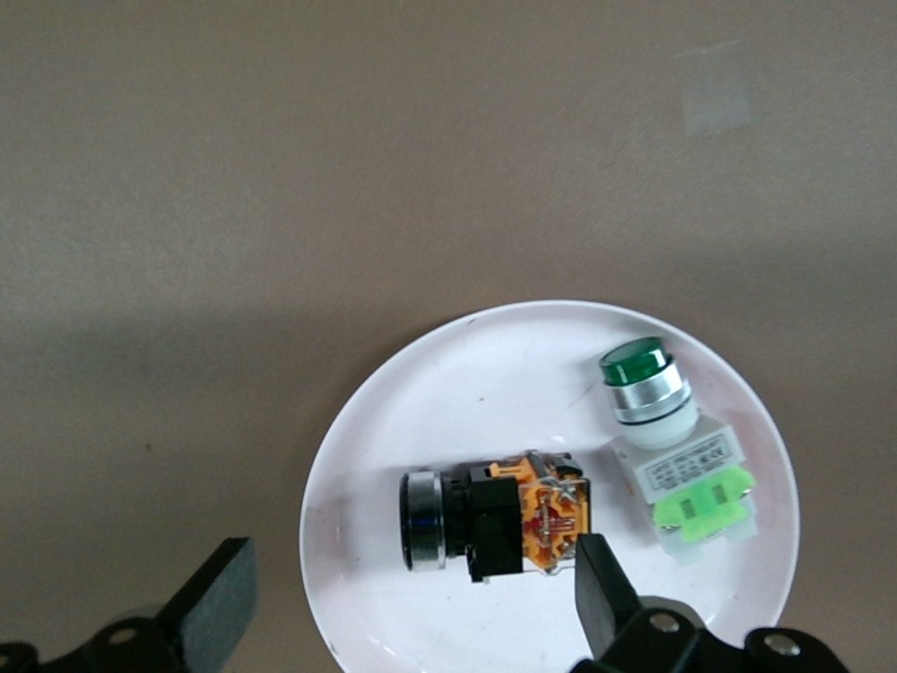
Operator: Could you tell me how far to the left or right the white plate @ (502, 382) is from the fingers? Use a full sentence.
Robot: The lateral shift required before the jaws line up with the white plate @ (502, 382) is 2.9 cm to the right.
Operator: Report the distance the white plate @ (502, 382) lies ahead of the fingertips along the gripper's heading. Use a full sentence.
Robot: Looking down the gripper's axis, the fingertips are behind the white plate @ (502, 382) by 4.9 cm.
